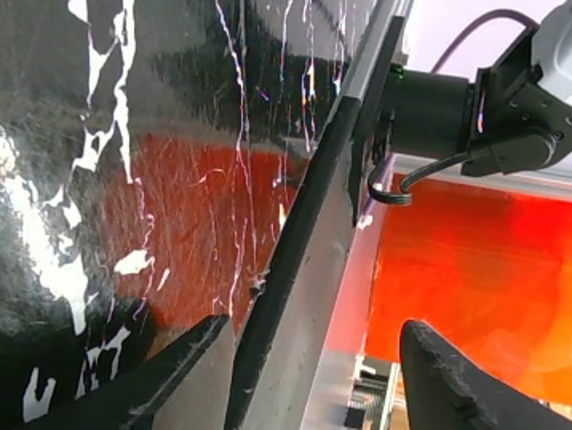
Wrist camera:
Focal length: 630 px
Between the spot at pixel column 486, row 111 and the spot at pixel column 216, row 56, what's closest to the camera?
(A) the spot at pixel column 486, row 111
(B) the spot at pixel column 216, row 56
B
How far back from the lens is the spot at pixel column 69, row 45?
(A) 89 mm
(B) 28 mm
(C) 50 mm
A
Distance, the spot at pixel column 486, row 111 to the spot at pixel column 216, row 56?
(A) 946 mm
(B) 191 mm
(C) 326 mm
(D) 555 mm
C
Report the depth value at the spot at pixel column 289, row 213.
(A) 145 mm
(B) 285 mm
B
